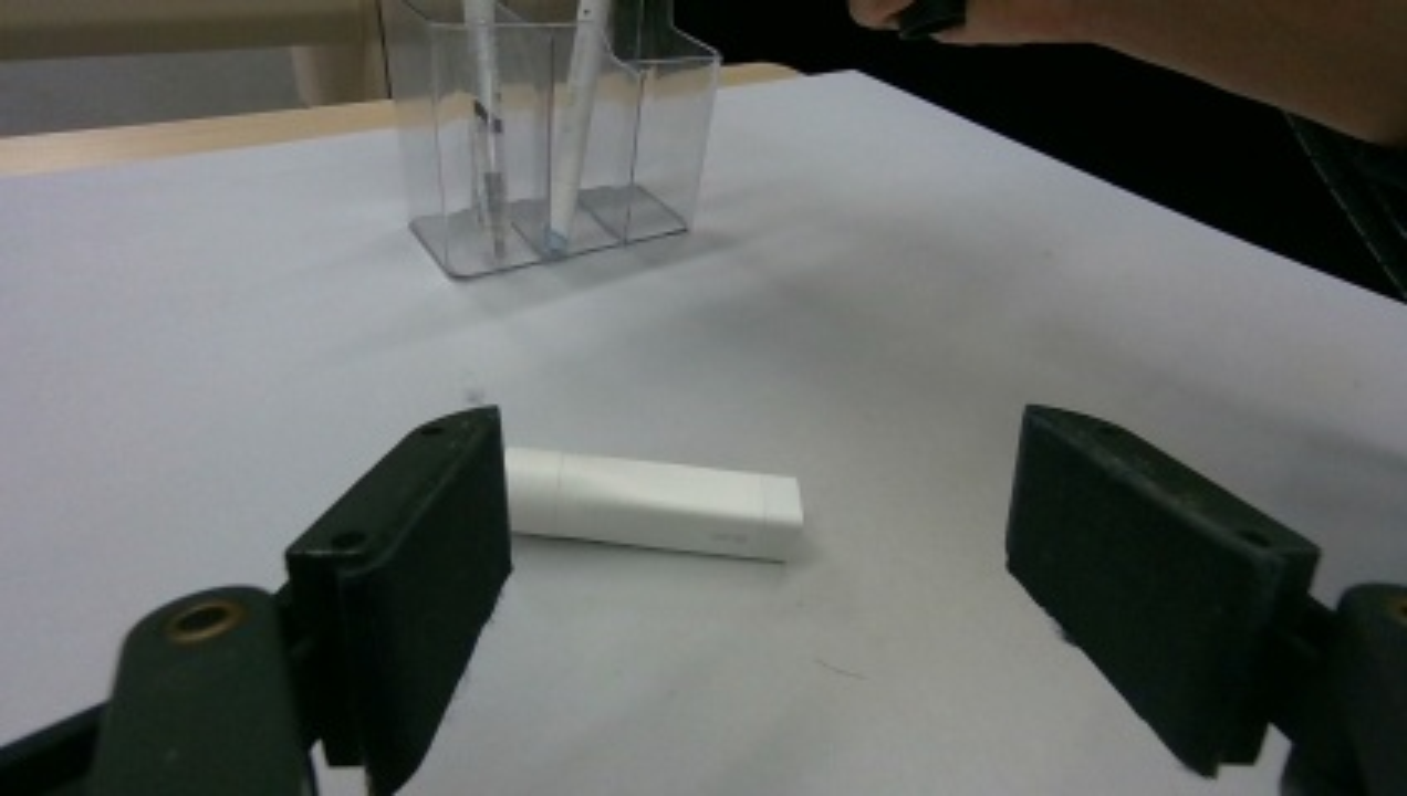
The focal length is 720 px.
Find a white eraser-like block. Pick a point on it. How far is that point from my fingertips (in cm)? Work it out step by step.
Where the fingertips would meet: at (764, 446), depth ≈ 11.4 cm
White eraser-like block: at (622, 502), depth ≈ 20.0 cm
Forward = object depth − fingertip depth = 20.0 − 11.4 = 8.6 cm
Right of the fingertips ≈ -3.2 cm
Down from the fingertips ≈ 2.1 cm
Total distance = √(forward² + right² + down²) = √(8.6² + (-3.2)² + 2.1²) = 9.4 cm
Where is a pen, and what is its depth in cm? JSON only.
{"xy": [582, 54], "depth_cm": 27.1}
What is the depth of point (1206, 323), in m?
0.380
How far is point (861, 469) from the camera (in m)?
0.253
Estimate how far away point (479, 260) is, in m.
0.302
